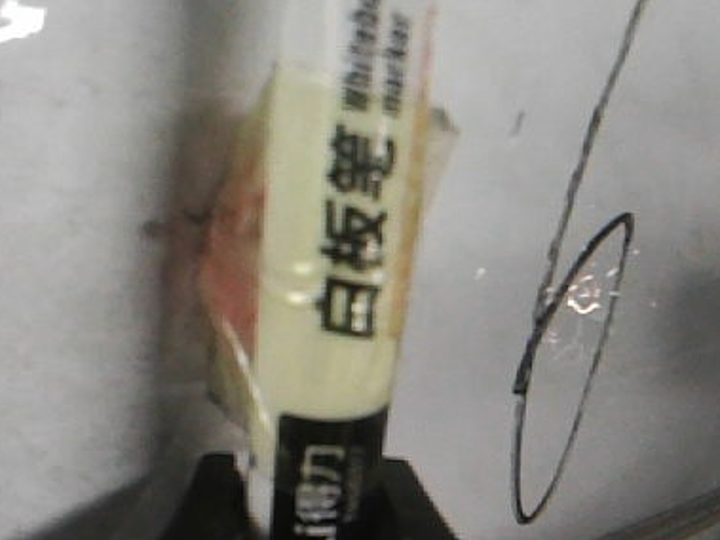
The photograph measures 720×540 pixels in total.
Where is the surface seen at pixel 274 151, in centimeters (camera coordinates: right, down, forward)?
(-0.8, -1.1, 8.6)

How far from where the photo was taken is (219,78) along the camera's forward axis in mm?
98

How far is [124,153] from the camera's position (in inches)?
3.71

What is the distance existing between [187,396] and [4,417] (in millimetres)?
23

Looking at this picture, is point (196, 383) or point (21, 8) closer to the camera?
point (21, 8)

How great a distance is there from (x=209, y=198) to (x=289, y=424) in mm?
28

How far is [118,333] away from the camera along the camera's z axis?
0.337ft

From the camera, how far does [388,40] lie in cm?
8.2

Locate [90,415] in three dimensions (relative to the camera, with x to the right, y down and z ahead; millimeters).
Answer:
(-30, 16, 105)

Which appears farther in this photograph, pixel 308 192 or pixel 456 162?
pixel 456 162

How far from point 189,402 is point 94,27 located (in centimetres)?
4.7

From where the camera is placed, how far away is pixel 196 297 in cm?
10.7

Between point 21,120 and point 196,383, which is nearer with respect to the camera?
point 21,120

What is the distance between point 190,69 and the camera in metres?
0.095

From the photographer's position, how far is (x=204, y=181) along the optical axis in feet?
0.334

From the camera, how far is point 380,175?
0.279 feet

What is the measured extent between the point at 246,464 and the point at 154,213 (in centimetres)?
3.2

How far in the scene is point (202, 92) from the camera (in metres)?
0.097

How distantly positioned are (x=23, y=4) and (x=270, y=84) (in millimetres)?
24

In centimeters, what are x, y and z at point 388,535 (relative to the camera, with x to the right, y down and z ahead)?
(0.3, 2.7, 9.5)
